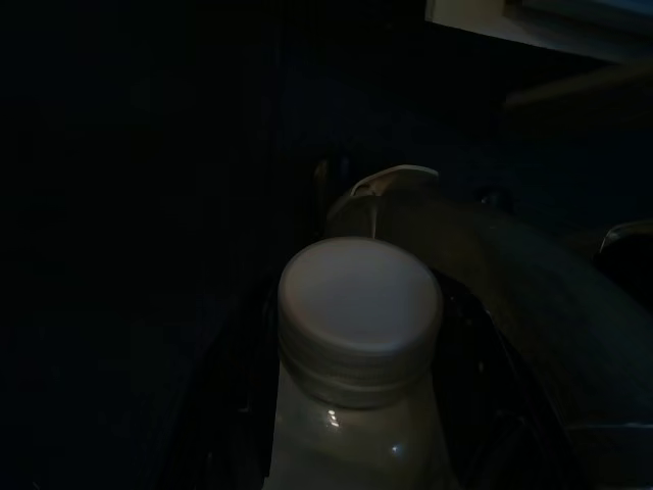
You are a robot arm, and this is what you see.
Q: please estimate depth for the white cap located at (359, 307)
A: 84 millimetres, roughly.
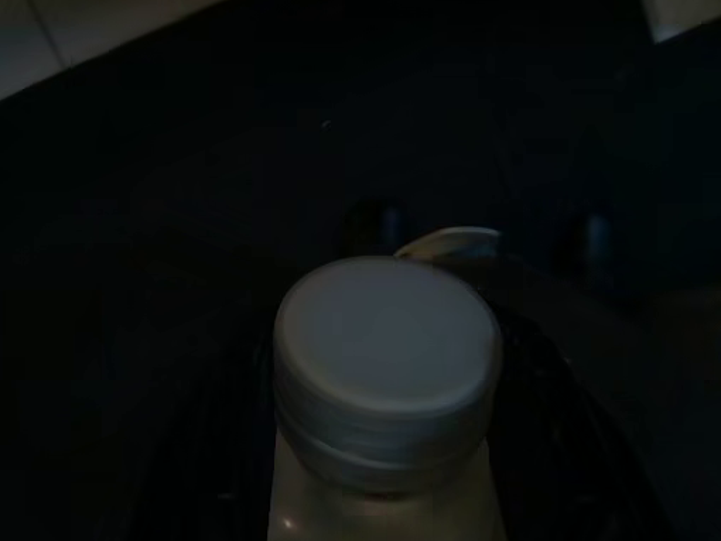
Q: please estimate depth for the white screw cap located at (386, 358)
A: 79 millimetres, roughly.
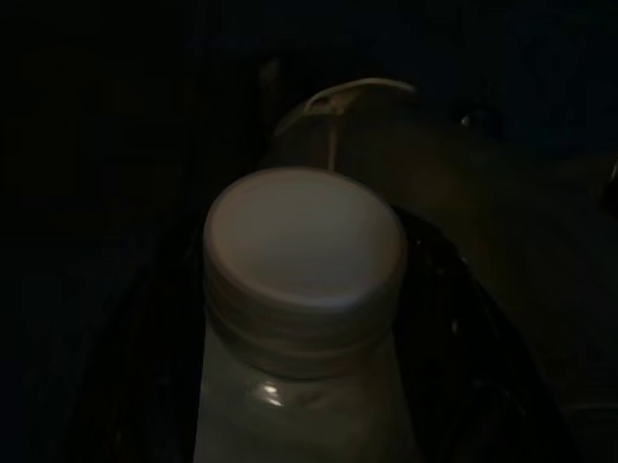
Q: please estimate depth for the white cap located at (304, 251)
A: 85 millimetres, roughly.
